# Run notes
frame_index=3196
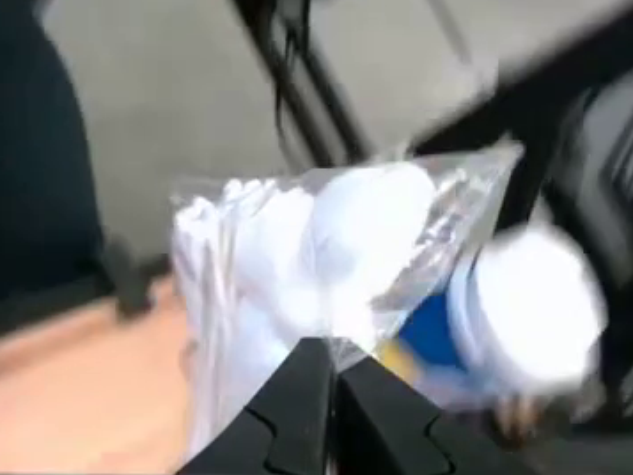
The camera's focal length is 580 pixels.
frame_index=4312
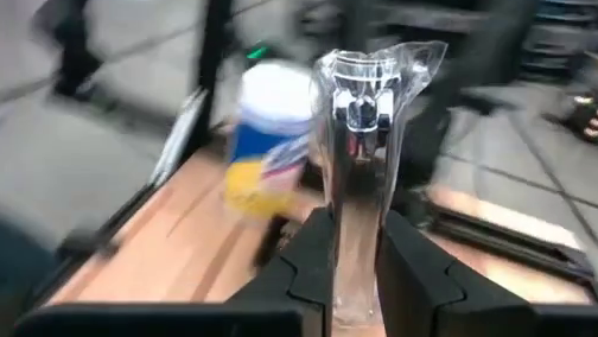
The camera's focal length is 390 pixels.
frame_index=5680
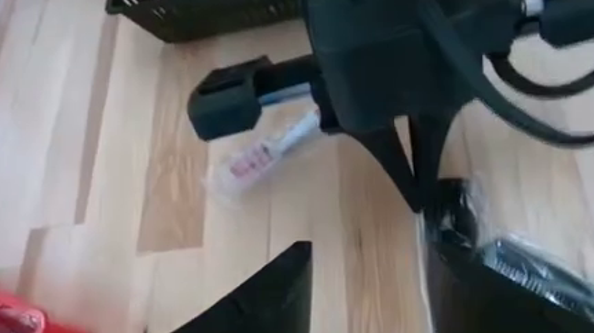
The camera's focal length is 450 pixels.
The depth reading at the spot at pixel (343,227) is 25.5 centimetres.
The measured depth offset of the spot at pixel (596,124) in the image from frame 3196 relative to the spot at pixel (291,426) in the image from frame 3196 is 87.4 centimetres.
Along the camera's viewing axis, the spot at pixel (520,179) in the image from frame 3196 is 47.1 centimetres out.
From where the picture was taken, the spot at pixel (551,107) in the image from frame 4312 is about 458.5 centimetres away.
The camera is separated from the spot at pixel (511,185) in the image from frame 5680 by 23.6 centimetres.
